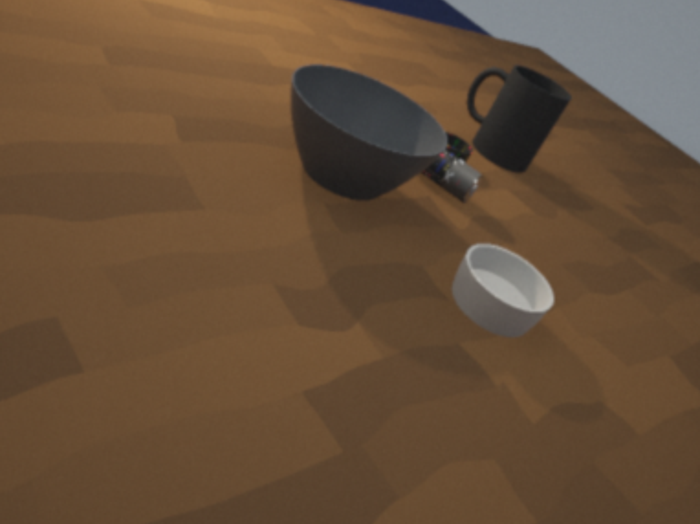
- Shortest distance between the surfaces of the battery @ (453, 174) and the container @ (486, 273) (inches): 4
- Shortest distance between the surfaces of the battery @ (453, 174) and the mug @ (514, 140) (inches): 5
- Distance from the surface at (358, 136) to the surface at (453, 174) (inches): 4
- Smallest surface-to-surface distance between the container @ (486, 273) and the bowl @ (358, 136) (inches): 3
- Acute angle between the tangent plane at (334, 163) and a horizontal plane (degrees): 64
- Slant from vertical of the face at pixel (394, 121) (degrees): 22
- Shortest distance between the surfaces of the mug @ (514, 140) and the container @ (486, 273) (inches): 10
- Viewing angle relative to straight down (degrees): 56
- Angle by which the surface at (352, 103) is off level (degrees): 67
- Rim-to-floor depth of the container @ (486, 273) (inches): 1
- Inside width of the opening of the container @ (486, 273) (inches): 3
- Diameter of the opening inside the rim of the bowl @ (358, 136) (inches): 5
